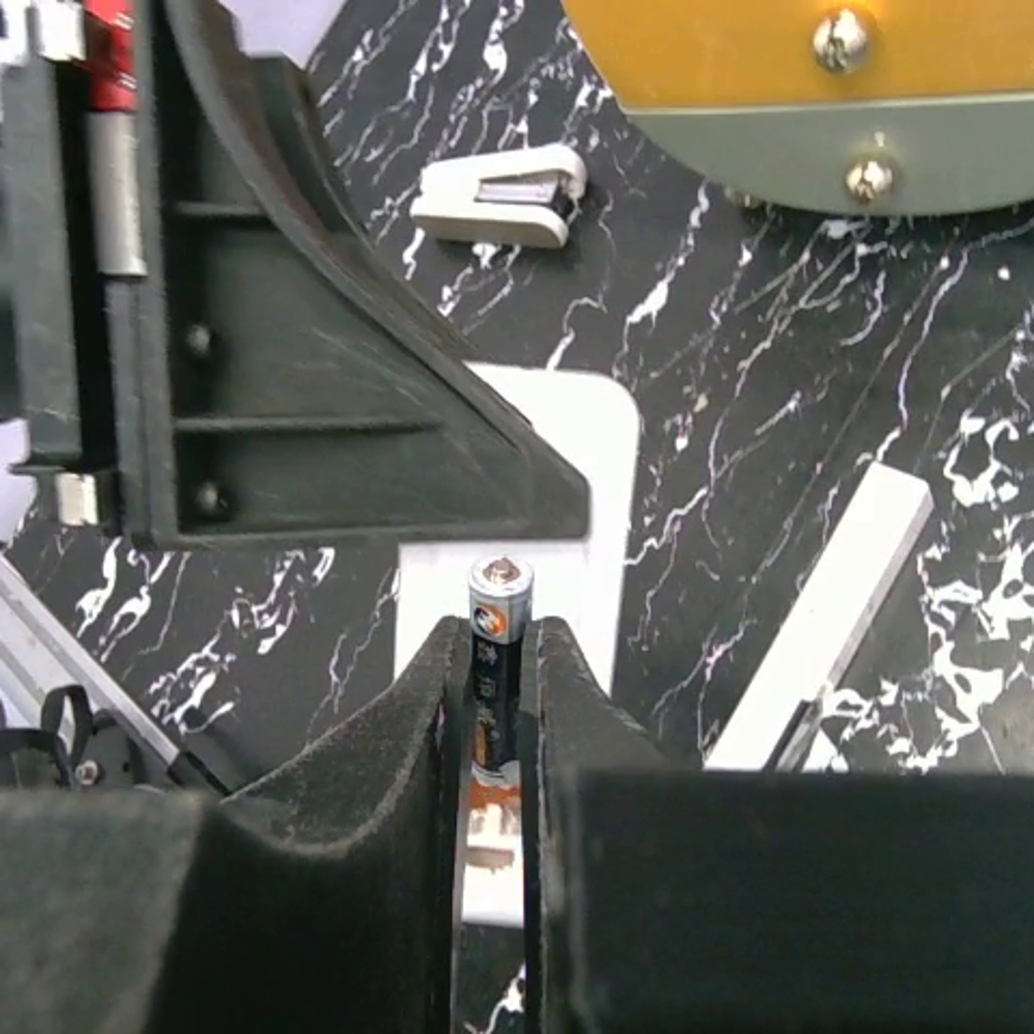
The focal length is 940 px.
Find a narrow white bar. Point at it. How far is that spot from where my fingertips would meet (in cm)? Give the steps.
Where the fingertips would meet: at (499, 637), depth ≈ 14.9 cm
Narrow white bar: at (867, 550), depth ≈ 37.7 cm
Forward = object depth − fingertip depth = 37.7 − 14.9 = 22.8 cm
Right of the fingertips ≈ 13.6 cm
Down from the fingertips ≈ -0.8 cm
Total distance = √(forward² + right² + down²) = √(22.8² + 13.6² + (-0.8)²) = 26.6 cm
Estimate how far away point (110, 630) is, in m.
0.605
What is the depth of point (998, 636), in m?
0.371
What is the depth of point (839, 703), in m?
0.390
